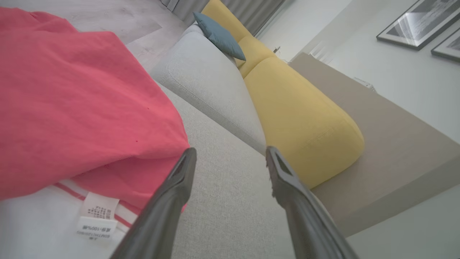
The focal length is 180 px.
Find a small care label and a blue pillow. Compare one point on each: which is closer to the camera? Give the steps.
Small care label: at (96, 215), depth ≈ 13.3 cm
Blue pillow: at (219, 34), depth ≈ 156.5 cm
Depths: 13.3 < 156.5
Closer to the camera: small care label
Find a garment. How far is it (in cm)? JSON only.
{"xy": [71, 104], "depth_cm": 11.8}
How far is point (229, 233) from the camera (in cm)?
25.8
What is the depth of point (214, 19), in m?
2.427
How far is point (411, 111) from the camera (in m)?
1.012
